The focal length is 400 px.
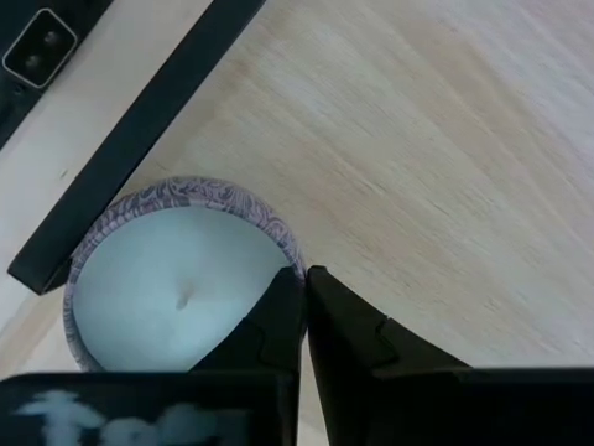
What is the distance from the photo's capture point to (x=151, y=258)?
0.103m

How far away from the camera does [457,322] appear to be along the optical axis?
310 mm

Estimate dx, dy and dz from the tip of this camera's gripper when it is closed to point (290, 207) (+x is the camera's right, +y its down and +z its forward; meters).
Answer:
(-0.009, -0.030, 0.177)

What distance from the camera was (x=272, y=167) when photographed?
283 mm

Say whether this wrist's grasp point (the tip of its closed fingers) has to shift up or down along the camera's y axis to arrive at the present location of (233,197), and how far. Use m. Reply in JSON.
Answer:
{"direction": "up", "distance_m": 0.026}

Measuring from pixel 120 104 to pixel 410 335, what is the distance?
0.259 meters

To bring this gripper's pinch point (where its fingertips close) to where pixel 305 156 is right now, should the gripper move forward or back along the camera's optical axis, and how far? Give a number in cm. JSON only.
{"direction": "forward", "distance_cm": 17.7}

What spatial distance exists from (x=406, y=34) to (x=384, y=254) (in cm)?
15.8

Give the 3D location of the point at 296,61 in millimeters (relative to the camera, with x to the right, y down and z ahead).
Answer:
(-1, -112, 281)

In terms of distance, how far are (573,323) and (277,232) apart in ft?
1.044

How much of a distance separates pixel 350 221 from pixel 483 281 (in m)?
0.113

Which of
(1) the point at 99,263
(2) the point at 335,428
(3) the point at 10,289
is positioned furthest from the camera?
(3) the point at 10,289

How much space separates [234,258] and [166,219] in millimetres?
20

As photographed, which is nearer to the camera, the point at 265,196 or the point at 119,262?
the point at 119,262

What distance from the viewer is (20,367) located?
0.266 meters

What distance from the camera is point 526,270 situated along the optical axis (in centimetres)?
31.6

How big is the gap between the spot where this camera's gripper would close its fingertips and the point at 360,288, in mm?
195

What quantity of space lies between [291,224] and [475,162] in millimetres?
145

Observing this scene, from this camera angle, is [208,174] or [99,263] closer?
[99,263]

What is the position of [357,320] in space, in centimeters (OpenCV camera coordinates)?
(1.1, 1.8, 7.6)

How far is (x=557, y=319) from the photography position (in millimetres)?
322

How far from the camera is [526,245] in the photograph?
31.5cm

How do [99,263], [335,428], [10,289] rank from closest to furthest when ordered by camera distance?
1. [335,428]
2. [99,263]
3. [10,289]

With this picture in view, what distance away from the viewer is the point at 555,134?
313 mm

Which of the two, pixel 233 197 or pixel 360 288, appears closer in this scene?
pixel 233 197

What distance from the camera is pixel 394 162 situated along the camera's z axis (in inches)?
11.66

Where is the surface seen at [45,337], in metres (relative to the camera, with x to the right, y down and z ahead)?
(-0.174, 0.079, 0.267)
